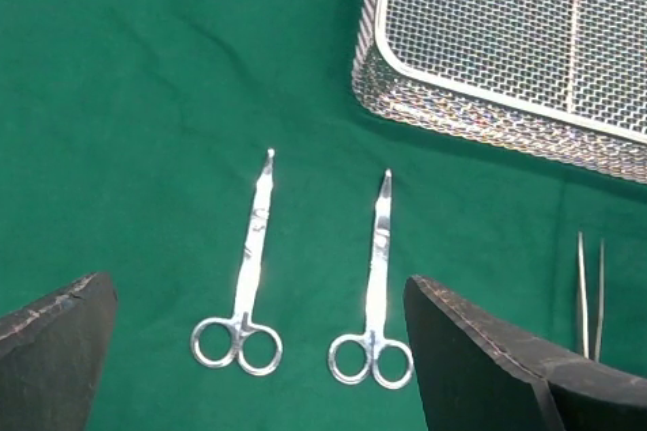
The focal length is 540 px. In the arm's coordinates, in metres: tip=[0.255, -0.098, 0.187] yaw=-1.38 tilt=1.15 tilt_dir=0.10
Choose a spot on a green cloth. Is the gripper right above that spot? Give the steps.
Green cloth: at (56, 101)
Spot straight below the gripper: (212, 330)
Offset right in the image: about -0.102 m
Offset up in the image: about 0.138 m
Image right, in the arm's axes = (cos(yaw), sin(yaw)) = (cos(-1.38), sin(-1.38)) = (0.190, -0.982)
Image up, in the arm's axes = (-sin(yaw), cos(yaw)) = (0.982, 0.190)
Move = offset right * image right + offset up * image up = -0.102 * (0.190, -0.982) + 0.138 * (0.982, 0.190) = (0.116, 0.126) m
New position = tip + move = (0.255, -0.098) + (0.116, 0.126) = (0.371, 0.028) m
Distance to move = sqrt(0.116^2 + 0.126^2) = 0.171 m
Lined up (within 0.02 m)? 0.171 >= 0.02, so no
